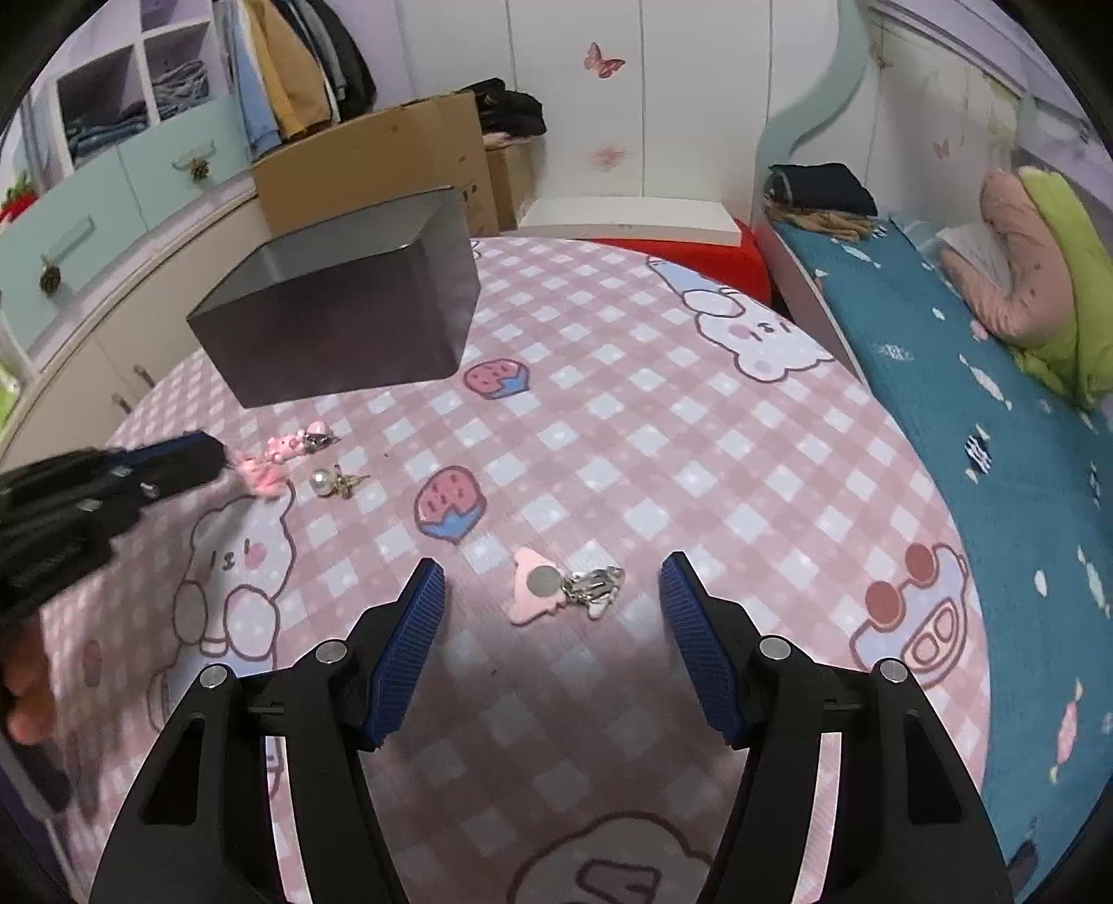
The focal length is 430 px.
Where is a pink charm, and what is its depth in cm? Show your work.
Pixel: (539, 591)
Edge pixels: (513, 585), (563, 590)
Apparent size = √((563 − 513)² + (590 − 585)²) = 50 px
True size ≈ 1.5 cm
Distance = focal length × true size ÷ apparent size = 430 × 1.5 ÷ 50 = 12.9 cm
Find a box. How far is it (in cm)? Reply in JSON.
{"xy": [361, 300], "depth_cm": 16.1}
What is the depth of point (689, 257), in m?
1.046
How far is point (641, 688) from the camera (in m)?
0.106
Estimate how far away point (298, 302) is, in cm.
15.8
